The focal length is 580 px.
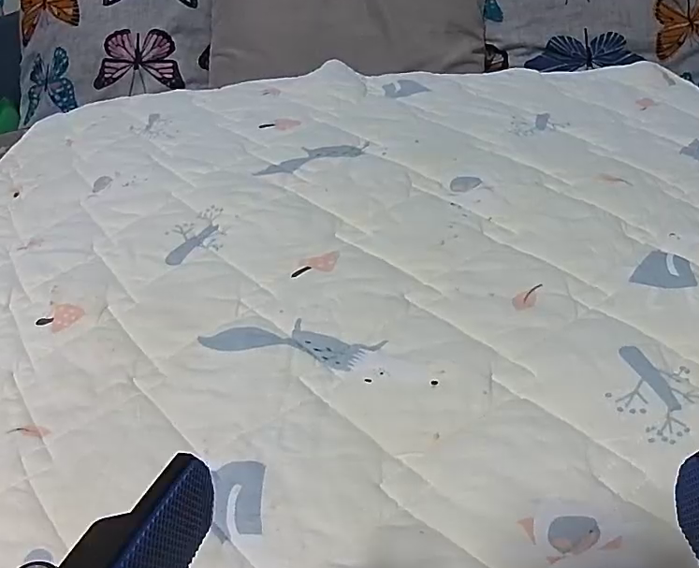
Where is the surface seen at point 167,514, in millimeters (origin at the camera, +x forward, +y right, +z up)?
(92, -33, -40)

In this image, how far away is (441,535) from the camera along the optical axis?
218mm

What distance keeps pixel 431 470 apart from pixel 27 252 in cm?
36.0

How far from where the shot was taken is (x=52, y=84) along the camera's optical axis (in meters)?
1.158

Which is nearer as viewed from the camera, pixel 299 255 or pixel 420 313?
pixel 420 313

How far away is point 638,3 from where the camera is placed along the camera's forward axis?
1.000 meters

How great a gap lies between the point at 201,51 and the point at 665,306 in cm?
114.0

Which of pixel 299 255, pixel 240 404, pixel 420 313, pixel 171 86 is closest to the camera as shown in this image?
pixel 240 404

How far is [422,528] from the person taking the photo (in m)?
0.221

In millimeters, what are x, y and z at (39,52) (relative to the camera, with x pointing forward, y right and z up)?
(1139, -748, 534)

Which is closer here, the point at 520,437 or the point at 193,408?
the point at 520,437

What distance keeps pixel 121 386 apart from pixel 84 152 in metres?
0.331

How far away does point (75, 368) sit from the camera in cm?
31.5

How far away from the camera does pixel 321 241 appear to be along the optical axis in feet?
1.230

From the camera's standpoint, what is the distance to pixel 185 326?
0.330 m

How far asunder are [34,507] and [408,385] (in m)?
0.204

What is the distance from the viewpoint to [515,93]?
0.542 m

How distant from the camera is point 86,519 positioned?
23.8cm

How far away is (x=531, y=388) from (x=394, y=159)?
0.241 metres

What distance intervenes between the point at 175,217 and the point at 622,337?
31.9 centimetres

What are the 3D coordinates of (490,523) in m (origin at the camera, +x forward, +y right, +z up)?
(0.219, 0.056, -0.099)

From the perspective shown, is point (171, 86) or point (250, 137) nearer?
point (250, 137)

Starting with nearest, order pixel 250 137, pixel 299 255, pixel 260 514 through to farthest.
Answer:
pixel 260 514, pixel 299 255, pixel 250 137
